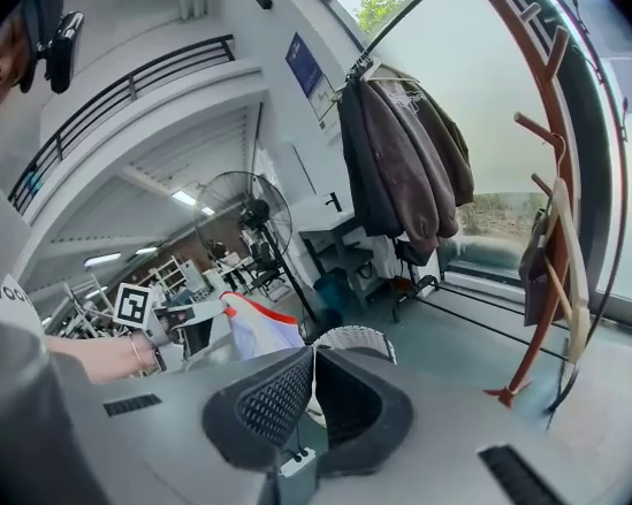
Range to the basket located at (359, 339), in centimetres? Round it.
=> 73 centimetres.
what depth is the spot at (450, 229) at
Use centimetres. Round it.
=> 58 centimetres.
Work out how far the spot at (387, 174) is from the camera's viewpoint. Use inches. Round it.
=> 23 inches.
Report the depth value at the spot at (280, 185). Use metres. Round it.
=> 1.80 metres.
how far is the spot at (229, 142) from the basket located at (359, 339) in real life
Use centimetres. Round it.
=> 358 centimetres.
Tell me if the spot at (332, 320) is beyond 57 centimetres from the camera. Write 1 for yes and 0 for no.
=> 1
